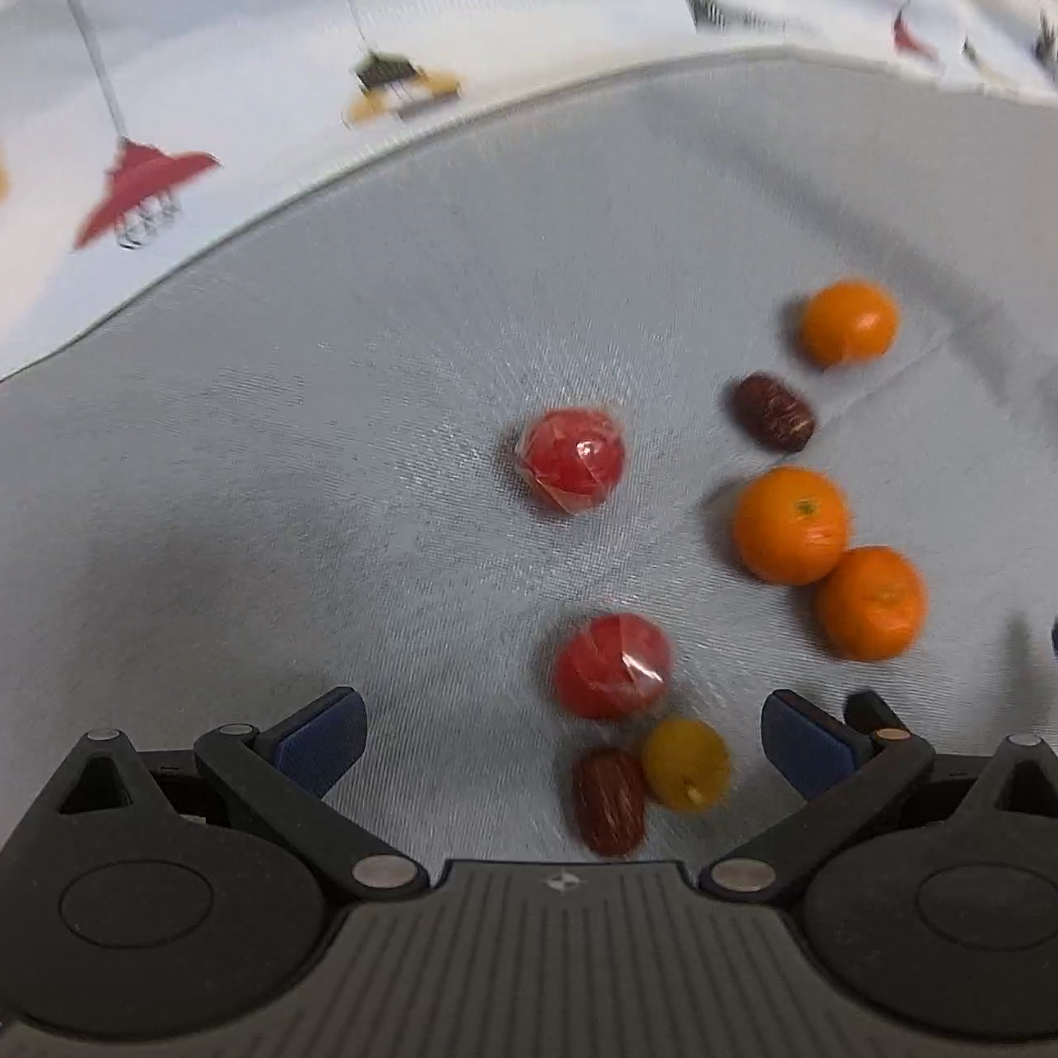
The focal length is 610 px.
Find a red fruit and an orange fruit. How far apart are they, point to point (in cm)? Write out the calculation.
Red fruit: pixel (610, 671), depth ≈ 15.6 cm
Orange fruit: pixel (792, 519), depth ≈ 17.3 cm
Difference across the image ≈ 6.9 cm
Depth difference = 17.3 - 15.6 = 1.7 cm
Straight-line distance = sqrt(difference across the image^2 + depth difference^2) = sqrt(6.9^2 + 1.7^2) = 7.1 cm
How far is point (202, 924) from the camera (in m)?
0.044
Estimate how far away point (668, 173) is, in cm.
23.1
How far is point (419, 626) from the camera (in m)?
0.172
